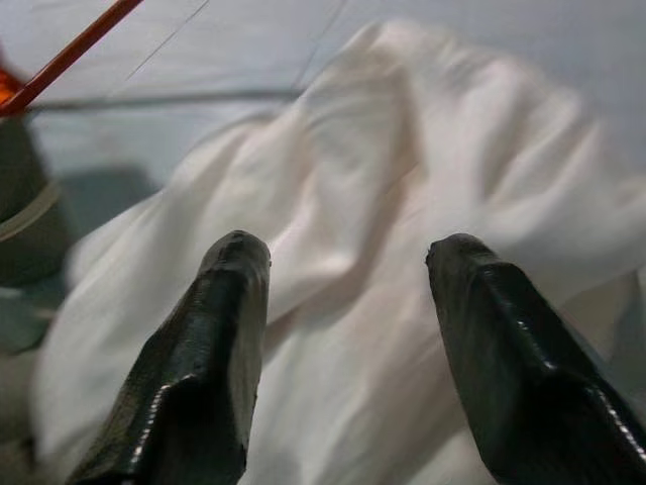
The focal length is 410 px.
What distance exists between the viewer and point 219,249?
0.089 metres

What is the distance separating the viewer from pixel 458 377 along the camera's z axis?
0.088m

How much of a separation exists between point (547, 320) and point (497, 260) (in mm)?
18

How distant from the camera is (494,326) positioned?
0.068 m

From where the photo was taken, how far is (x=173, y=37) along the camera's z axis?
0.328 meters

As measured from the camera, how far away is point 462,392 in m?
0.085

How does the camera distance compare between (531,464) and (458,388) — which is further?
(458,388)

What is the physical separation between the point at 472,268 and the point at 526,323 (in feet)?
0.055

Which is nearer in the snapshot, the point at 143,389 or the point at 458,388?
the point at 143,389

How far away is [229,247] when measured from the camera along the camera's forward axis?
89 millimetres

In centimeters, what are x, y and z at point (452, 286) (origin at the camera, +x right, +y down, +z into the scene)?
(2.8, 1.0, 8.8)

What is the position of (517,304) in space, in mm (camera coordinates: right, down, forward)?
(32, 11, 67)

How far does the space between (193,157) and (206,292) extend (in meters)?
0.154

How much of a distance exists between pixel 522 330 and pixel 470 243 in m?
0.034

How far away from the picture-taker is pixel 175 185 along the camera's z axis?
0.200m

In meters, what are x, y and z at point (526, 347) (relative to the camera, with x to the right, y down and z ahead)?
(0.030, 0.016, 0.061)

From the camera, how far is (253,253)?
0.297ft

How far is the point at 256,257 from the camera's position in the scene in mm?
91
